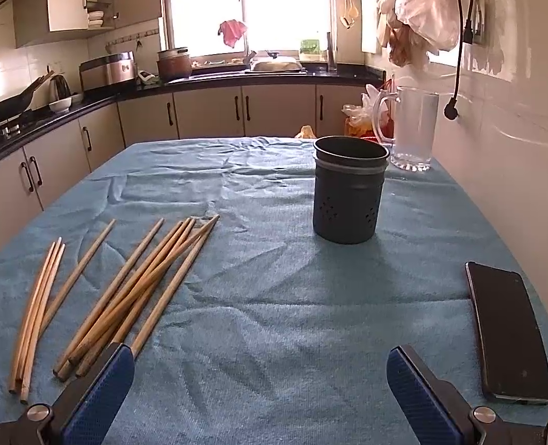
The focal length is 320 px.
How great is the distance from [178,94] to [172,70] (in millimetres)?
401

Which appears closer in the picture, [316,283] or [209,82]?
[316,283]

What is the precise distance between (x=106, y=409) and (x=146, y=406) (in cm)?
12.5

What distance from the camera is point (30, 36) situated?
1.144 meters

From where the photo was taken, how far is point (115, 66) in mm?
1464

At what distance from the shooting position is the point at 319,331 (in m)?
0.239

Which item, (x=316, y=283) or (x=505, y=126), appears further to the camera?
(x=505, y=126)

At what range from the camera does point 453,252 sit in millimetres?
328

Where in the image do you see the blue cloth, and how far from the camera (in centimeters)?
(266, 364), 21.1 centimeters

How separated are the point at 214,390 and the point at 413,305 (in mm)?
184

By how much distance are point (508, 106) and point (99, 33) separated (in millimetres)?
2439

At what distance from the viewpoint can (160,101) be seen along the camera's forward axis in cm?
155.4

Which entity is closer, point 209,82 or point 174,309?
point 174,309

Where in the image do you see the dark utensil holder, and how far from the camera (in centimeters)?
[349, 194], 31.3 centimeters

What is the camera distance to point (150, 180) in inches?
20.21

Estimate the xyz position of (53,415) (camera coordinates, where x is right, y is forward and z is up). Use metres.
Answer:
(-0.057, 0.056, -0.049)

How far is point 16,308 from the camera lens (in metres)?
0.244

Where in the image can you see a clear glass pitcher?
(413, 129)

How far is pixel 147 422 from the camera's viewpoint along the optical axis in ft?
0.539

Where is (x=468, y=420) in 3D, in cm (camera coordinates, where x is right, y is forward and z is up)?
(5.2, 5.9, -5.0)

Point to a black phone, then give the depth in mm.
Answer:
(511, 333), 208 mm
